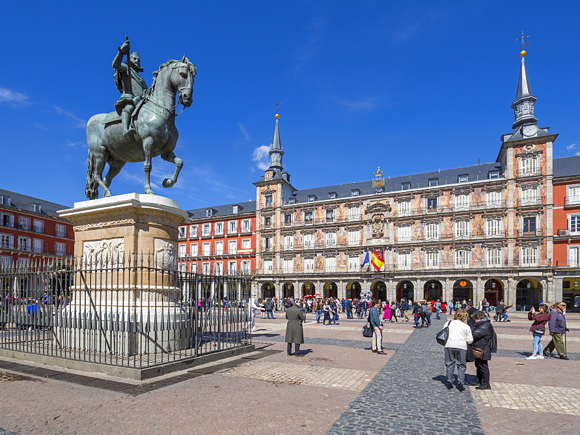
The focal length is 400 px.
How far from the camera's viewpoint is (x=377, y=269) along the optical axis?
43.5m

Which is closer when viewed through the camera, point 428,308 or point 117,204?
point 117,204

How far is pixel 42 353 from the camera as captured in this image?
7.82 m

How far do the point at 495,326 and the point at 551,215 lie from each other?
21.9 metres

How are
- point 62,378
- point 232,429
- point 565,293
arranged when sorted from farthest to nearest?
point 565,293
point 62,378
point 232,429

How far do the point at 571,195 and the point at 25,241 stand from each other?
2256 inches

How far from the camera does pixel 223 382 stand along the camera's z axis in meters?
6.72

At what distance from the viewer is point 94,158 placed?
30.2 feet

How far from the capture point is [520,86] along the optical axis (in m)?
44.1

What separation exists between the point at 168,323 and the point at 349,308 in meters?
21.8

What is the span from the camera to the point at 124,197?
801 centimetres

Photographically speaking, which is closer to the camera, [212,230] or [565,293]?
[565,293]

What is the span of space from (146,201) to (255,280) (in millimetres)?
43530

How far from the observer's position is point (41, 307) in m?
8.69

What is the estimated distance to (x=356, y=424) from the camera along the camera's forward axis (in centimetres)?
486

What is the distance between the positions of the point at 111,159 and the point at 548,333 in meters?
18.3

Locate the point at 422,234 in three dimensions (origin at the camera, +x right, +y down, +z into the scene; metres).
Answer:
(14.37, 1.87, 42.92)

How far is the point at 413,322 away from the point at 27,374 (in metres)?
21.2

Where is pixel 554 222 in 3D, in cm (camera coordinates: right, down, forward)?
(2515, 47, 3750)

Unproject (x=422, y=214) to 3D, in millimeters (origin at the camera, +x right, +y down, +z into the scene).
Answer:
(14427, -312, 43072)

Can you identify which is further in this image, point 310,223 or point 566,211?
point 310,223

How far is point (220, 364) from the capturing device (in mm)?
8127

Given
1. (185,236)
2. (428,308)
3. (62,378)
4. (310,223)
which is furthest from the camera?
(185,236)
